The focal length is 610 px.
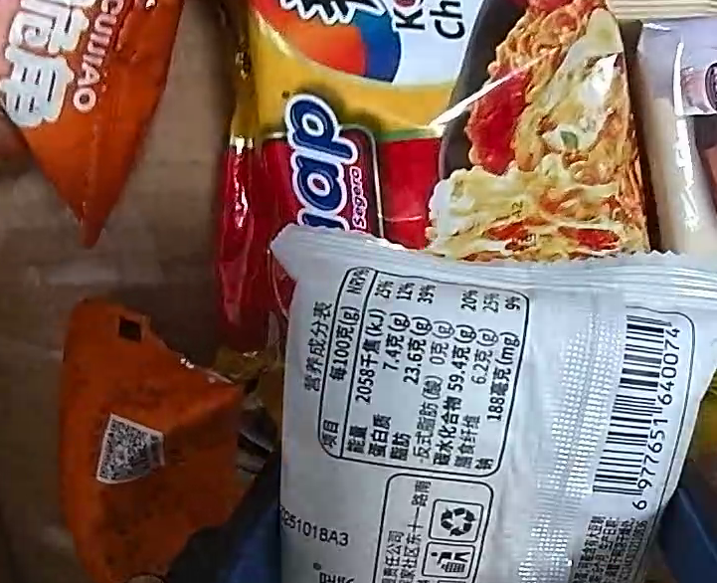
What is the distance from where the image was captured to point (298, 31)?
0.401 feet

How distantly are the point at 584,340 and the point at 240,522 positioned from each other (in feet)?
0.20

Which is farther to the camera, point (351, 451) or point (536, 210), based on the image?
point (536, 210)

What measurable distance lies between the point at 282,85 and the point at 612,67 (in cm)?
7.8

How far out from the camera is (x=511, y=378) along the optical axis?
3.46 inches

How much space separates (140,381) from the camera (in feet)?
0.40

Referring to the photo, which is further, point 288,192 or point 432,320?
point 288,192

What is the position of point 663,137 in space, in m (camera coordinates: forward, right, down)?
(0.140, 0.077, -0.041)

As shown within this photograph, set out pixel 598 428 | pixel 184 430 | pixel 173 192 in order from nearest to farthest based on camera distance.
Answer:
pixel 598 428 → pixel 184 430 → pixel 173 192

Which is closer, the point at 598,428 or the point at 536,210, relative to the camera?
the point at 598,428

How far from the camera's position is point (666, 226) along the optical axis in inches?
5.70

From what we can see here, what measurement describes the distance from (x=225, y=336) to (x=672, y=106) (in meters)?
0.13

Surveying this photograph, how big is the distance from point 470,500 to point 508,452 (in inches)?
0.39

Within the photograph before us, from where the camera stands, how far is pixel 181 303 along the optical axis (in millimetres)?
170

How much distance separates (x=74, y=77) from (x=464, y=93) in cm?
8.5

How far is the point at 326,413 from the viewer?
93 mm

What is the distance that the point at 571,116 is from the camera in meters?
0.13

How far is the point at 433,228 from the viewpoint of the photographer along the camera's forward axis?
131 mm

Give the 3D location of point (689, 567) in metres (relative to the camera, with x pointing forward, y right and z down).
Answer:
(0.081, 0.052, 0.045)

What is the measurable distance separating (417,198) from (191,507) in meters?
0.08

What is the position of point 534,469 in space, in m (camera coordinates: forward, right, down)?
(0.089, 0.027, 0.028)

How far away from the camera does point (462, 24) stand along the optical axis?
0.13 m

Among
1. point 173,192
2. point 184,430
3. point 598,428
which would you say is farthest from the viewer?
point 173,192
